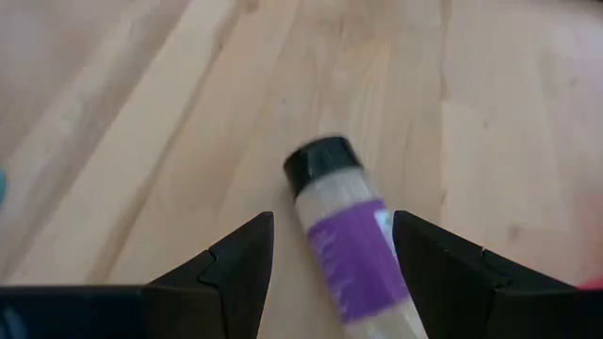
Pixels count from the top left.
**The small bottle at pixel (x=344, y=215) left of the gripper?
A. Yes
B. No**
B

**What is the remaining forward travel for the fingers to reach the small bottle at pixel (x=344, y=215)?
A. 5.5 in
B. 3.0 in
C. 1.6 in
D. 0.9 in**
C

